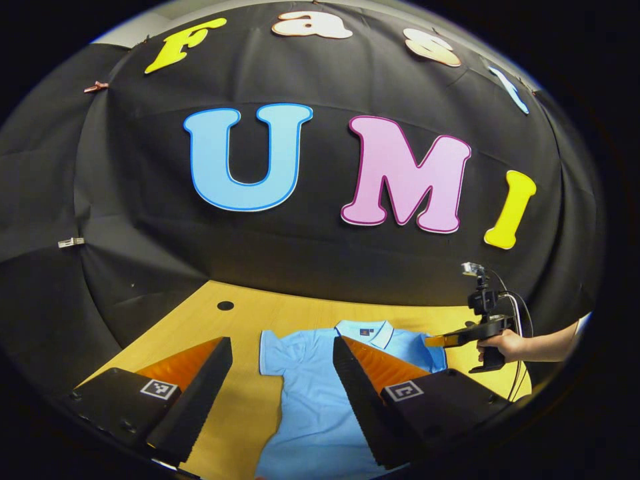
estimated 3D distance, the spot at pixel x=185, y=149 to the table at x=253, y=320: 58 centimeters
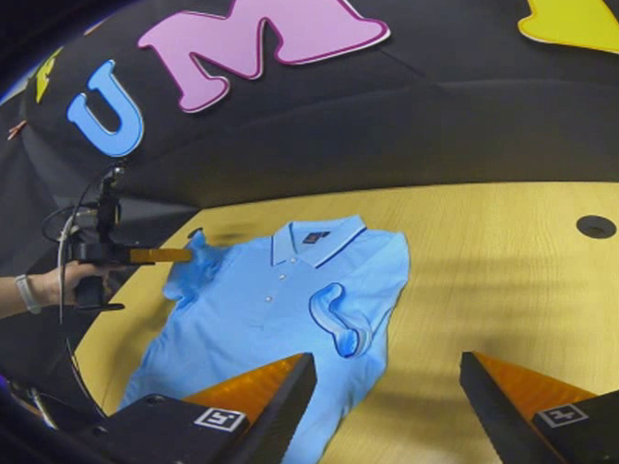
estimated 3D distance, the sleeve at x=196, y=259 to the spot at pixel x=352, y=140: 39 centimeters
